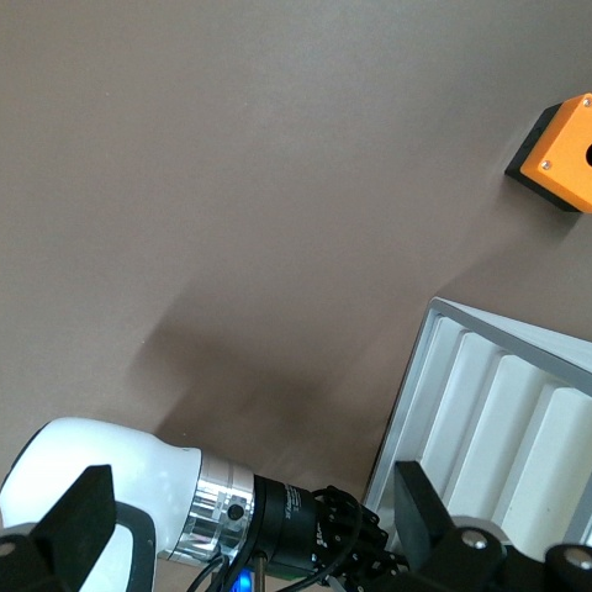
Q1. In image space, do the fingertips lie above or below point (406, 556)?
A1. Above

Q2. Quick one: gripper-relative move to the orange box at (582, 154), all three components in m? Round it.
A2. Right by 0.26 meters; up by 0.15 meters; forward by 0.25 meters

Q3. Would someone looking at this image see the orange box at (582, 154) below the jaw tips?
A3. No

